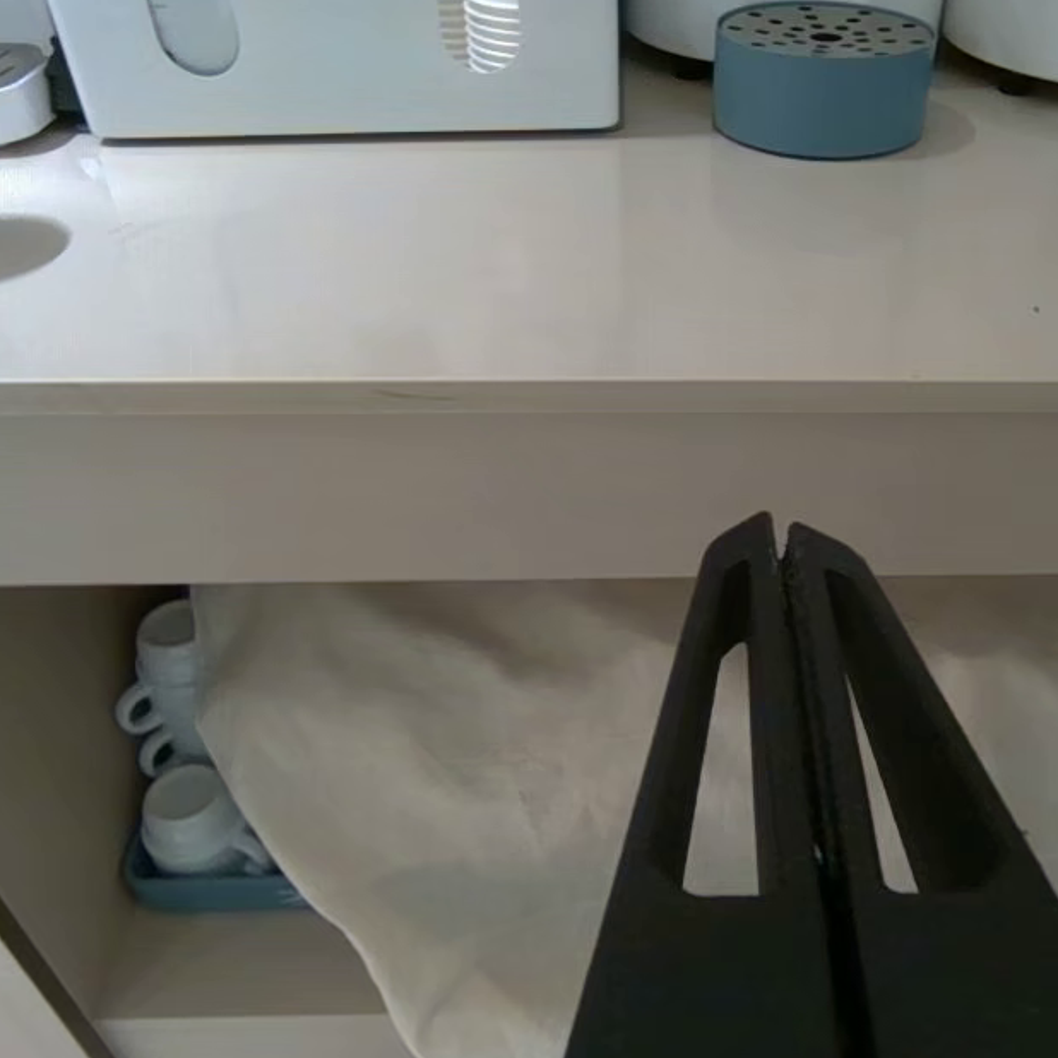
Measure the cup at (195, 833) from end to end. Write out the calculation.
Real size ≈ 8.0 cm
Edges: (160, 776), (221, 874)
Apparent size = √((221 − 160)² + (874 − 776)²) = 115 px
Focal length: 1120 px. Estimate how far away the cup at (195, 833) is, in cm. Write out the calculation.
Depth = focal length × real size ÷ apparent size = 1120 × 8.0 ÷ 115 = 77.9 cm
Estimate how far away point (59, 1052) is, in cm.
72.5
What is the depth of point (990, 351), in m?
0.439
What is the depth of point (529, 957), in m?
0.761
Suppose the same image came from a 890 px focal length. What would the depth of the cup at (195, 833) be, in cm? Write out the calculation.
Depth = focal length × real size ÷ apparent size = 890 × 8.0 ÷ 115 = 61.9 cm
